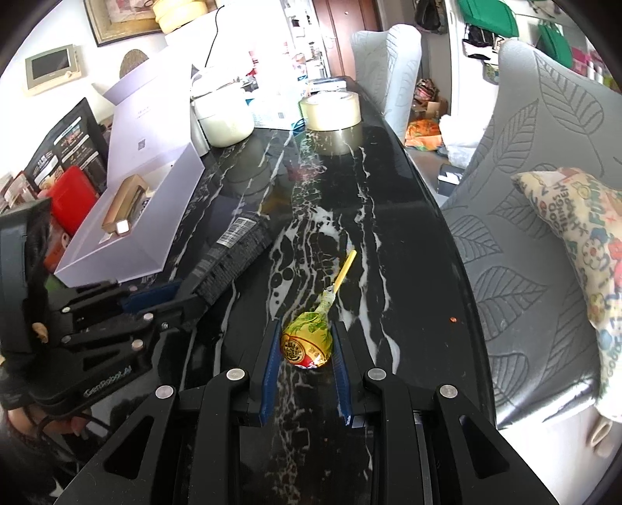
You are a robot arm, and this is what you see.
[request] In terms of depth, which comes first from the camera: the lollipop located at <306, 343> or the surface at <475, 326>?
[A] the lollipop located at <306, 343>
[B] the surface at <475, 326>
[reply] [A]
[request] Looking at this photo, what's the depth of the surface at <480, 392>?
[A] 0.030 m
[B] 0.103 m
[C] 0.068 m
[D] 0.045 m
[reply] [B]
[request] How far does the camera sit from the surface at <421, 227>?
[A] 0.040 m
[B] 0.189 m
[C] 0.087 m
[reply] [B]
[request] Determine the distance from the surface at <475, 326> to the surface at <480, 392>.
[A] 0.066 m
[B] 0.046 m
[C] 0.032 m
[reply] [B]
[request] From the camera's point of view, which is nearer: the surface at <318, 270> or the surface at <276, 445>?
[A] the surface at <276, 445>
[B] the surface at <318, 270>
[reply] [A]
[request] For this image, determine the depth of the surface at <170, 109>.
[A] 0.172 m
[B] 0.314 m
[C] 1.036 m
[D] 0.570 m
[reply] [B]
[request] Find the distance between the surface at <170, 109> and the lollipop located at <306, 343>.
[A] 0.455 m
[B] 0.761 m
[reply] [A]
[request] How far is the surface at <494, 258> from where the picture was taken?
[A] 0.254 m
[B] 0.152 m
[reply] [A]
